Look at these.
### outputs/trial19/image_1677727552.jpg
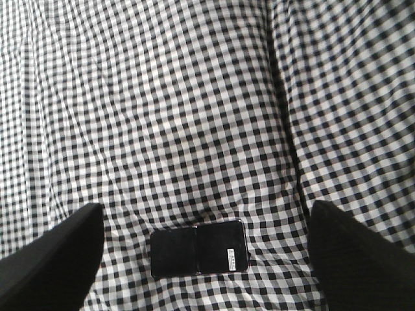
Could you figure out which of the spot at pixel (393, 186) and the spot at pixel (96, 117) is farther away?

spot at pixel (96, 117)

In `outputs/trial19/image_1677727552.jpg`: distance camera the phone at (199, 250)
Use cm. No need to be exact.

53

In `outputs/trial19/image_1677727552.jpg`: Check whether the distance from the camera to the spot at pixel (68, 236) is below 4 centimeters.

No.

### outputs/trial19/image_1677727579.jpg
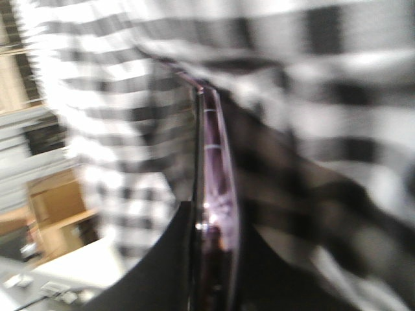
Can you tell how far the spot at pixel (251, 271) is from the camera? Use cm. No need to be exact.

8

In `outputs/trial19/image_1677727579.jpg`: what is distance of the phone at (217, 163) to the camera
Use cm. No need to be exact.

11

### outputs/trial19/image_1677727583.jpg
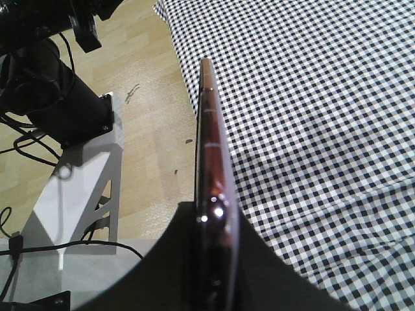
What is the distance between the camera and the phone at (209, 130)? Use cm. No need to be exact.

11

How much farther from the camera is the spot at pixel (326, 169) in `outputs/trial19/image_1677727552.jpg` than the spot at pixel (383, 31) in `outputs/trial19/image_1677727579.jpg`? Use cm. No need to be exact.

41

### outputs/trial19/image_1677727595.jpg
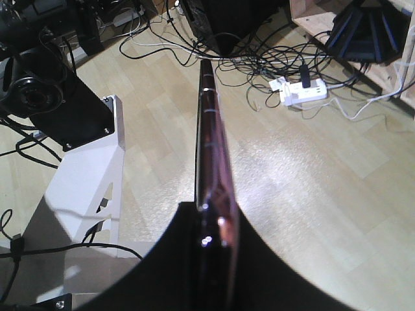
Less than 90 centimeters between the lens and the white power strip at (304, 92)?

No.

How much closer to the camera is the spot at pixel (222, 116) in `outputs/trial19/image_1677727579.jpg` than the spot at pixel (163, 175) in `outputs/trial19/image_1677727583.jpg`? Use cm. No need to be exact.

123

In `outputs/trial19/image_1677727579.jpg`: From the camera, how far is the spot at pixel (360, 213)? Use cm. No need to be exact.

11

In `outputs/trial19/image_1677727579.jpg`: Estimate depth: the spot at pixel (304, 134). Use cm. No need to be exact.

12

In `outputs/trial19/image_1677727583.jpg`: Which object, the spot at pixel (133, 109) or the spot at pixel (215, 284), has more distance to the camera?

spot at pixel (133, 109)

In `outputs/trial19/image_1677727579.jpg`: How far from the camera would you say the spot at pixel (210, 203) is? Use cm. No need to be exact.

10

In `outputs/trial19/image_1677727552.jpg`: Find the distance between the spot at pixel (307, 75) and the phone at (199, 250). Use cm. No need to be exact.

34

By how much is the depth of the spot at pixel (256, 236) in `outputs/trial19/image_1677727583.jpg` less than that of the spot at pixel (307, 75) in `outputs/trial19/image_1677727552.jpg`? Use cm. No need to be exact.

44

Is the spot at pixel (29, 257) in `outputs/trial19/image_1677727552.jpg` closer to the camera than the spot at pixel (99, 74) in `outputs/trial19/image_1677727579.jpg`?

Yes.

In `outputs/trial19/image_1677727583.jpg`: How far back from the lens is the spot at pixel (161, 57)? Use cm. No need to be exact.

175

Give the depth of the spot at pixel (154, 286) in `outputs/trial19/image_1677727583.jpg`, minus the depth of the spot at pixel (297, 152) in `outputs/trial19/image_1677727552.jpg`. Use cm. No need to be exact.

-45

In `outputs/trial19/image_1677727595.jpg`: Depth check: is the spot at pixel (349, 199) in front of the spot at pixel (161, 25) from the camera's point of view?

Yes.

